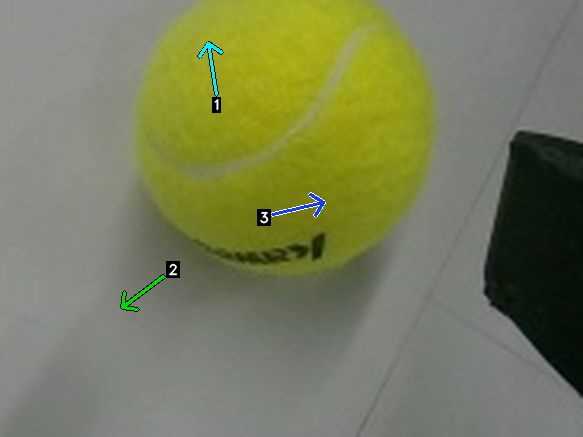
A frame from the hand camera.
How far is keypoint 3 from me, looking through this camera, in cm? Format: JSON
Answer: {"result_cm": 13.7}
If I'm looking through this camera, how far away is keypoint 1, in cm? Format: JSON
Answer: {"result_cm": 13.6}
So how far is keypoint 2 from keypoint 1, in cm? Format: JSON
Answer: {"result_cm": 6.8}
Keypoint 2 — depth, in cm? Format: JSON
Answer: {"result_cm": 16.5}
